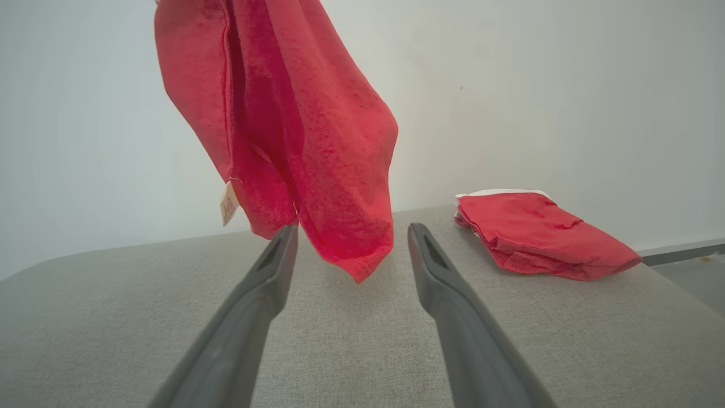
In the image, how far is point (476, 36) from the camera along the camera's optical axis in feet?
1.820

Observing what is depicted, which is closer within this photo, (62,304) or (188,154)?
(62,304)

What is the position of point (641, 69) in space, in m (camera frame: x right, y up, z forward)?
(0.608, 0.340, 0.574)

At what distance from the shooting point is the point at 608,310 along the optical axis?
0.262m

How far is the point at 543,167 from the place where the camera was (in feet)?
2.165

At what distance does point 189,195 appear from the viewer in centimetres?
67.0

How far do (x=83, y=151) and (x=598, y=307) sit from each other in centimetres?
99.4

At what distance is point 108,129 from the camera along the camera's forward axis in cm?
60.7

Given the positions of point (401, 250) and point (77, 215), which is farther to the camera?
point (77, 215)

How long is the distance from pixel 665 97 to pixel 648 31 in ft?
0.507

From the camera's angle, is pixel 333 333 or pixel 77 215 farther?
pixel 77 215

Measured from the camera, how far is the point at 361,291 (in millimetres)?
316

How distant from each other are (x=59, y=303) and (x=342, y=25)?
0.654 metres

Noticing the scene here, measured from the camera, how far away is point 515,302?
282mm

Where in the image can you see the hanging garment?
[306, 147]

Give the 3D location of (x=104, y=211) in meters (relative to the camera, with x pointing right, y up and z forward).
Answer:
(-0.659, 0.034, 0.682)

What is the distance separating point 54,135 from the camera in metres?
0.609

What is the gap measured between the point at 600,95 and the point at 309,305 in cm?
75.5
